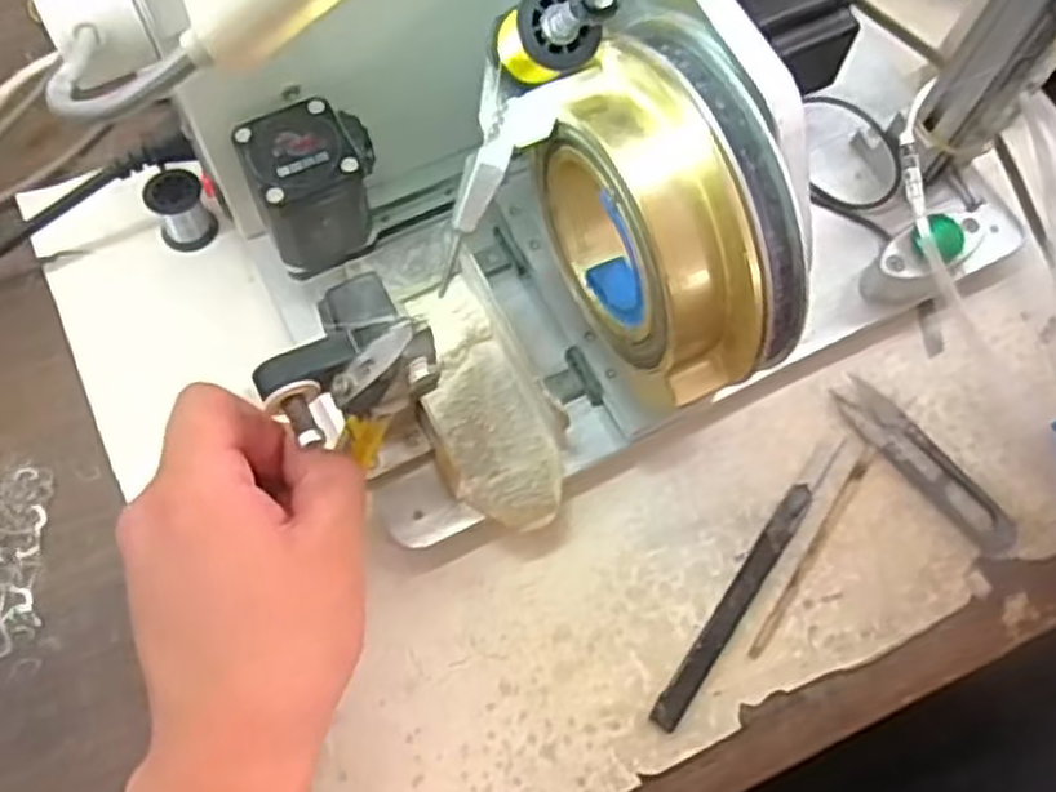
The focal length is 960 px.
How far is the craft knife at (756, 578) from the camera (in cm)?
43.0
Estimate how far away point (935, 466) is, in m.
0.448
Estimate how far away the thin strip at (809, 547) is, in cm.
43.5
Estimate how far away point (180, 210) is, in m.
0.456
